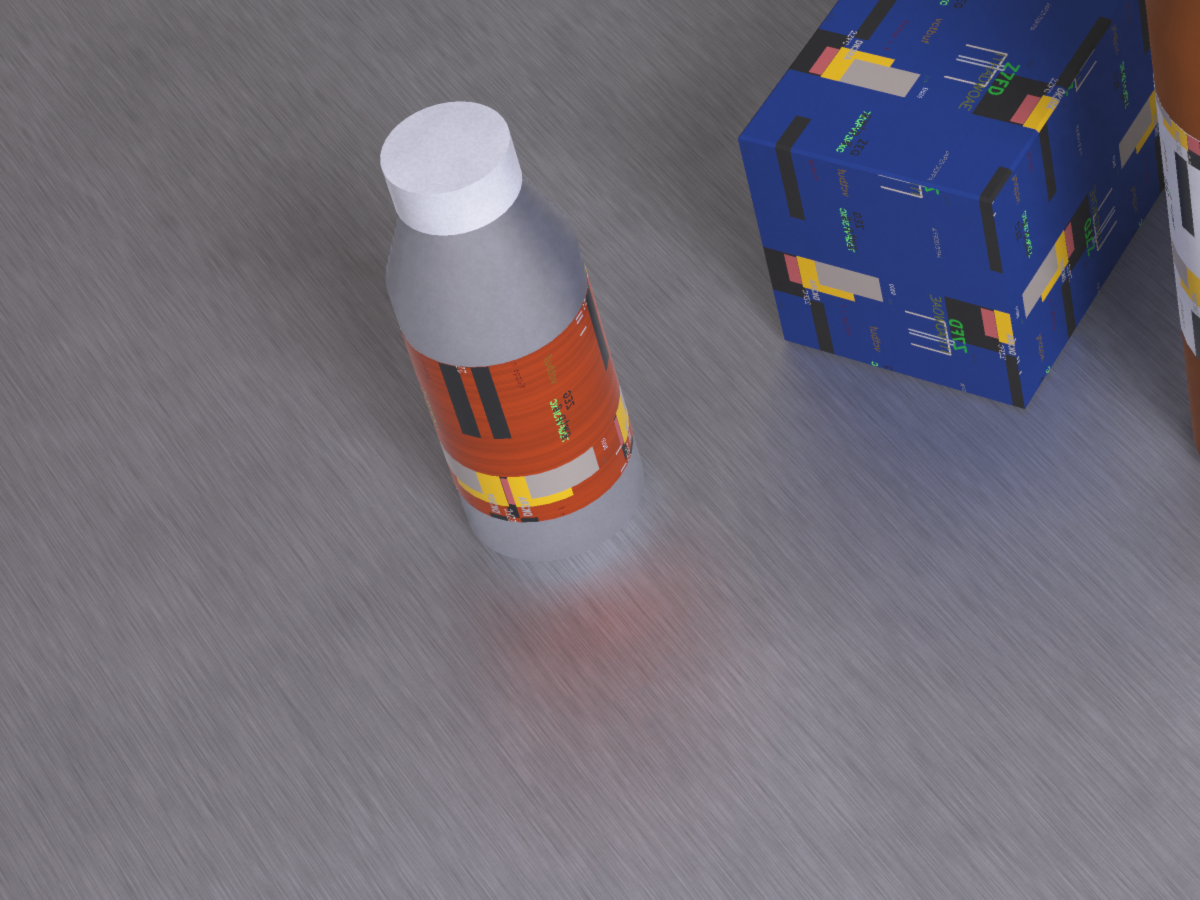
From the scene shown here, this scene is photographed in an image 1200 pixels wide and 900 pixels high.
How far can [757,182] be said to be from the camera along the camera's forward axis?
83.3cm

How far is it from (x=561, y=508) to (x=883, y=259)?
9.8 cm

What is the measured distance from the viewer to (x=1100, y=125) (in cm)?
83.6

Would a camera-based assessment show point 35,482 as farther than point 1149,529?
Yes

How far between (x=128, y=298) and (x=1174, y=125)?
12.73 inches

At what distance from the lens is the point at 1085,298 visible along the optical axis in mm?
858

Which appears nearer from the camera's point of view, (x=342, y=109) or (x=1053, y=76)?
(x=1053, y=76)

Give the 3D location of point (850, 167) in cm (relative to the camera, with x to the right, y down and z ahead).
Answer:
(5.9, -6.7, 80.9)

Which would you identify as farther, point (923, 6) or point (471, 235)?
point (923, 6)

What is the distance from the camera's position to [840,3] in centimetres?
84.8

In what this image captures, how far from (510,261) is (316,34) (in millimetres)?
240

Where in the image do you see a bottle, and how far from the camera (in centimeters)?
[506,339], 78.6 centimeters

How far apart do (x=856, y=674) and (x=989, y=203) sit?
11.4cm

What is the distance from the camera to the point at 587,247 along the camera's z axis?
2.998ft

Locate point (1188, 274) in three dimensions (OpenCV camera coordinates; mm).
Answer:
(132, -39, 770)

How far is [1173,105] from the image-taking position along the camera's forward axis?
73.2 cm

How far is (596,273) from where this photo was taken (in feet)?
2.974

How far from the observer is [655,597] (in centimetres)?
82.8
